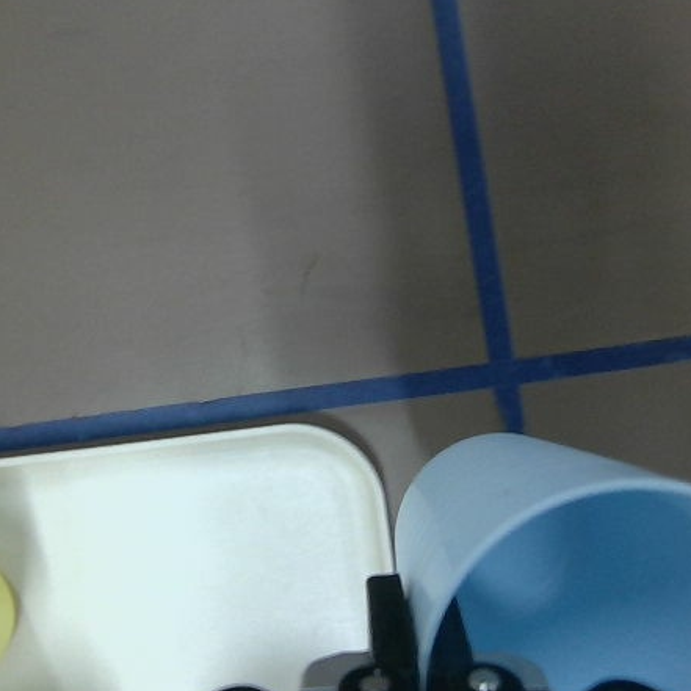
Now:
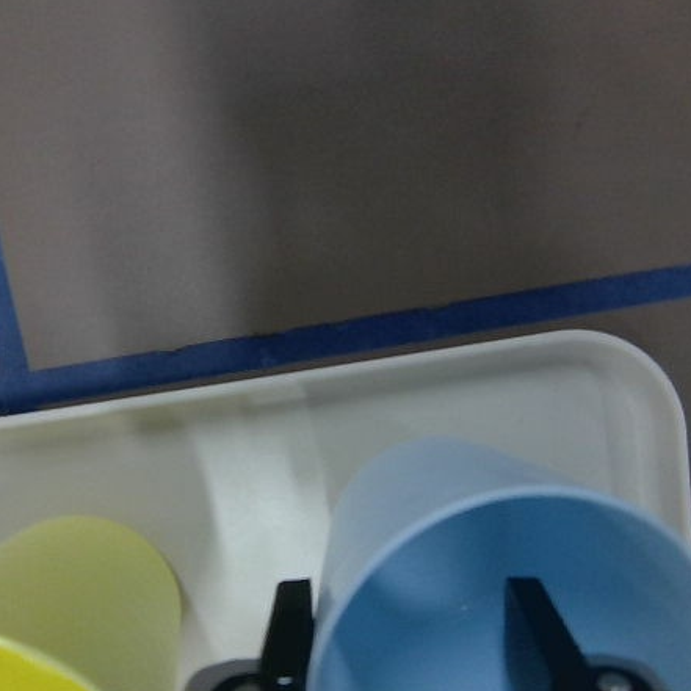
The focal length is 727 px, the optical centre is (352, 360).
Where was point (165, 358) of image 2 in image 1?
[9, 432]
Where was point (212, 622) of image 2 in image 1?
[40, 626]
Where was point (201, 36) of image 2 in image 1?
[36, 211]
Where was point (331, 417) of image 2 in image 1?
[126, 479]
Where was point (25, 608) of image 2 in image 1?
out of view
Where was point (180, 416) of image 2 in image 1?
[18, 474]
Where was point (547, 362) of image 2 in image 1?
[286, 445]
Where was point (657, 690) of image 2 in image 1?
on the gripper
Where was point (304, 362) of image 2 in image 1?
[109, 439]
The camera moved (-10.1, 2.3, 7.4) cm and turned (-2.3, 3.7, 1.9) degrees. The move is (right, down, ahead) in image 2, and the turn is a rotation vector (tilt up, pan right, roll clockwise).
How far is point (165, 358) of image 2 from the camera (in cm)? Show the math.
Match in image 1: (9, 432)
Lens distortion: small
With the camera's turn undone = (9, 432) rotated by (2.3, -3.7, -1.9) degrees = (-47, 417)
Disparity in x = -47 - 165 = -212 px
Pixels from centre = -47 - 352 = -399 px
Depth = (focal length × move right - pixels from centre × move ahead) / disparity = (727 × (-10.1) - (-399) × 7.4) / (-212) = (-7342.7 - (-2952.6)) / (-212) = -4390.1 / (-212) = 20.7 cm
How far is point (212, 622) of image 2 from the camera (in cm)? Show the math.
Match in image 1: (40, 626)
Lens distortion: small
With the camera's turn undone = (40, 626) rotated by (2.3, -3.7, -1.9) degrees = (-4, 612)
Disparity in x = -4 - 212 = -216 px
Pixels from centre = -4 - 352 = -356 px
Depth = (focal length × move right - pixels from centre × move ahead) / disparity = (727 × (-10.1) - (-356) × 7.4) / (-216) = (-7342.7 - (-2634.4)) / (-216) = -4708.3 / (-216) = 21.8 cm
